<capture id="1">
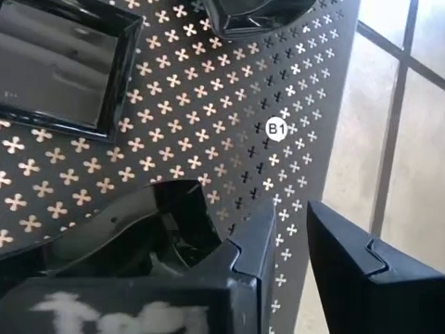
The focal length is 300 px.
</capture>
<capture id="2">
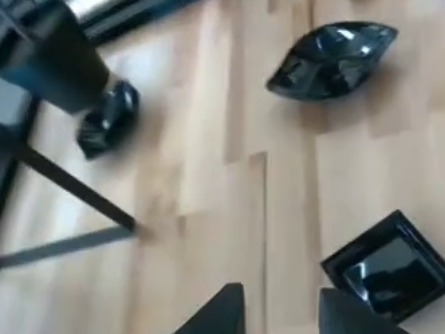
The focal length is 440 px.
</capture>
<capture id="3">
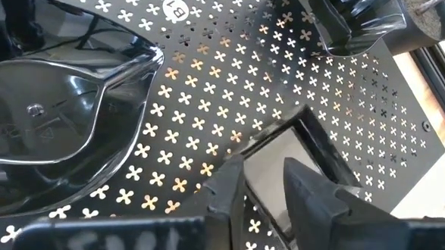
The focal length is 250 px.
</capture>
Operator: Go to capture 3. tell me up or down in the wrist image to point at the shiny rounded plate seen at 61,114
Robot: It has to go up to point at the shiny rounded plate seen at 61,114.
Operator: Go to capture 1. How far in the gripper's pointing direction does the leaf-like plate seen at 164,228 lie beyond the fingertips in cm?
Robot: About 2.1 centimetres.
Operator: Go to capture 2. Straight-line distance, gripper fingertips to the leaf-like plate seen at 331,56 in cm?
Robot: That's about 29.6 centimetres.
